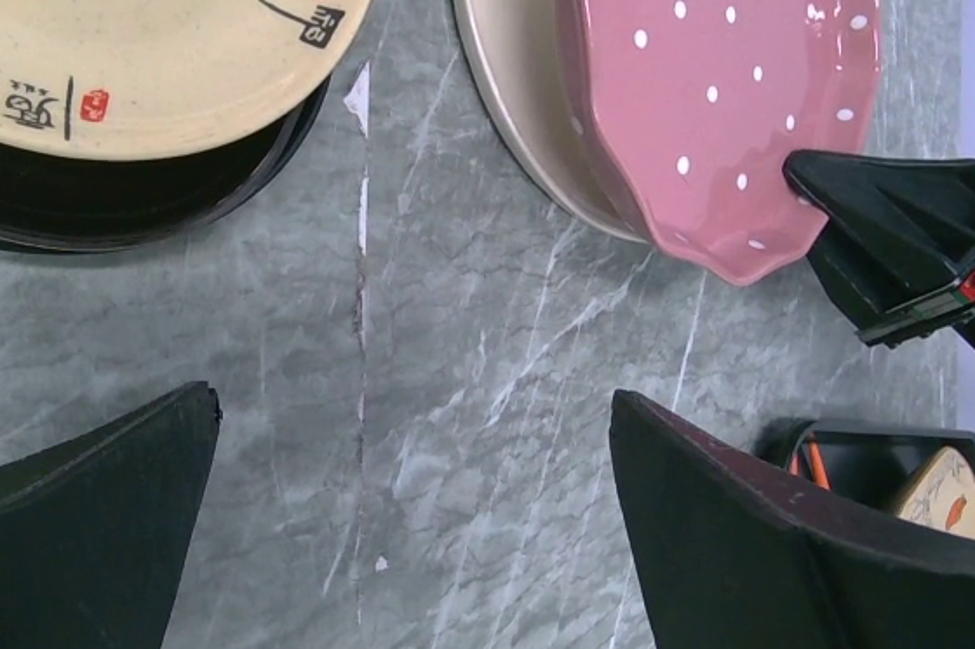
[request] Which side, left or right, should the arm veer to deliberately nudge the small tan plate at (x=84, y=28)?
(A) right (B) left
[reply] B
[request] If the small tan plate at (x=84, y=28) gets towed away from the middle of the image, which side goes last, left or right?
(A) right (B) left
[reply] A
